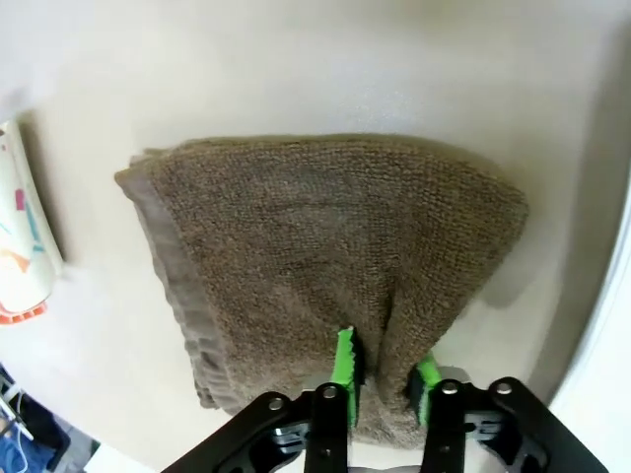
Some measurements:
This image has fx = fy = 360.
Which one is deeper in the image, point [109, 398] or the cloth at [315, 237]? point [109, 398]
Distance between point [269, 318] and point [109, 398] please roughly 25.8 centimetres
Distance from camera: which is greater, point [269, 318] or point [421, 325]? point [269, 318]
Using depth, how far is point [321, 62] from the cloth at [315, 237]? roughly 6.1 centimetres
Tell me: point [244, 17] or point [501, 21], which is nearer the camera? point [501, 21]
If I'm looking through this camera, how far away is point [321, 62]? roughly 10.6 centimetres
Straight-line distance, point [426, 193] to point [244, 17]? roughly 8.6 centimetres
